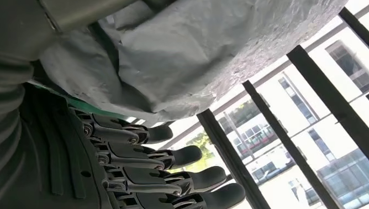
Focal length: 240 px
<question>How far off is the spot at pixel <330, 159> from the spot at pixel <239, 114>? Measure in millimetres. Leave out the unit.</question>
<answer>995</answer>
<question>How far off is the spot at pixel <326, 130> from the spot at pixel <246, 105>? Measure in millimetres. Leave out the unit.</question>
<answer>828</answer>
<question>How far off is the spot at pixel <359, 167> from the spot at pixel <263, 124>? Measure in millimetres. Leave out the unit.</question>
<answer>955</answer>
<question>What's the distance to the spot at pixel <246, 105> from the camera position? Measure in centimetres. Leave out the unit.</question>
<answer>267.9</answer>
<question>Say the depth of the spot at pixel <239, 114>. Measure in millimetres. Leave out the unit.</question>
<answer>2688</answer>
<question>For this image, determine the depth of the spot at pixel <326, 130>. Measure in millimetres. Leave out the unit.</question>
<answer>2344</answer>
